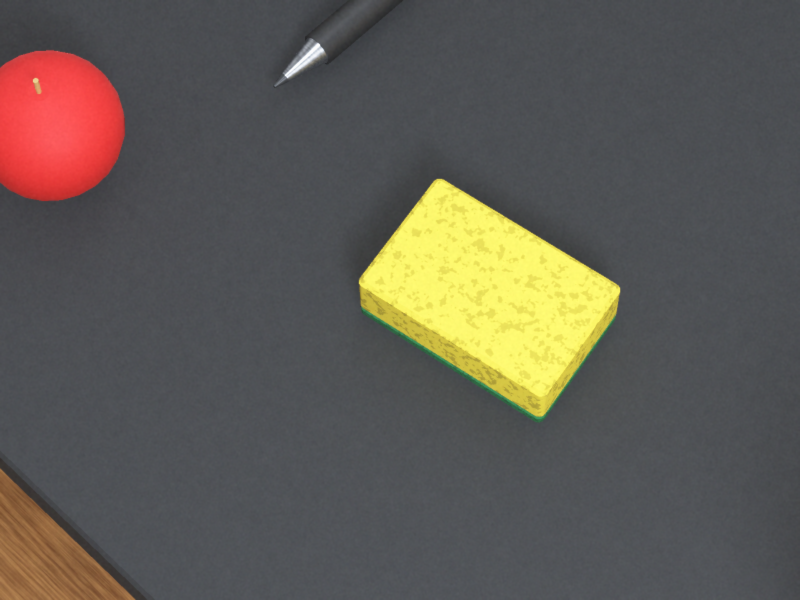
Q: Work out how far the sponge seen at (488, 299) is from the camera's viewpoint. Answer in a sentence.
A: The scene depth at the sponge seen at (488, 299) is 1101 millimetres.
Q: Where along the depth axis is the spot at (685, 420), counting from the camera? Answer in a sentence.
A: From the lens, the spot at (685, 420) is about 1111 millimetres away.
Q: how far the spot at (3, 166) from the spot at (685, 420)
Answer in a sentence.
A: The distance separating the spot at (3, 166) and the spot at (685, 420) is roughly 333 millimetres.
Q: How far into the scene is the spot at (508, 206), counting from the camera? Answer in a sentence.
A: The spot at (508, 206) lies at roughly 1158 millimetres from the camera.
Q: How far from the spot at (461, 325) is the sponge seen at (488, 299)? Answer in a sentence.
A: From the sponge seen at (488, 299) to the spot at (461, 325) it is 18 millimetres.
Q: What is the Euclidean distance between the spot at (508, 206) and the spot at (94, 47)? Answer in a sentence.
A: A string stretched from the spot at (508, 206) to the spot at (94, 47) would measure 220 millimetres.
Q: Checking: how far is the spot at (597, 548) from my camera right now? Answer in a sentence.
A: The camera's distance to the spot at (597, 548) comes out to 1086 millimetres.
